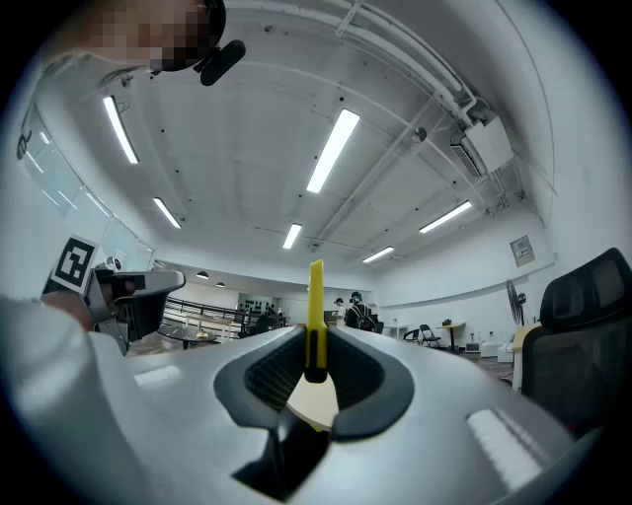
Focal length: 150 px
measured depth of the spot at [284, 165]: 103.3 inches
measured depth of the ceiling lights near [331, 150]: 60.6 inches
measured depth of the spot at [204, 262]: 157.3 inches
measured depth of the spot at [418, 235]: 163.0 inches
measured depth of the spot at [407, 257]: 195.1 inches
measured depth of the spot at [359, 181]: 112.6 inches
